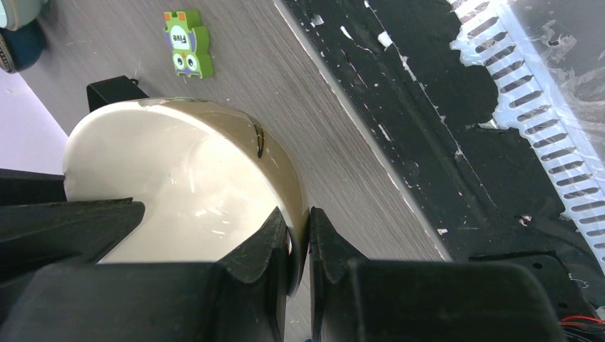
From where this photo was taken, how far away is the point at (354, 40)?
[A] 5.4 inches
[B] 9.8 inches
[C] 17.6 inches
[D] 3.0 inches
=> B
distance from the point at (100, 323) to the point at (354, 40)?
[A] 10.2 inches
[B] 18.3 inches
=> A
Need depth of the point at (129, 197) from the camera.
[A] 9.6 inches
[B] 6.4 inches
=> B
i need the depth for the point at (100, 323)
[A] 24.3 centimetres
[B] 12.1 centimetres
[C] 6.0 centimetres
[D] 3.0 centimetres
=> D
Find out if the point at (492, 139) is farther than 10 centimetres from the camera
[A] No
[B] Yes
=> B
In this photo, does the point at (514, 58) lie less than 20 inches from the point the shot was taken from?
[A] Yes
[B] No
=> A
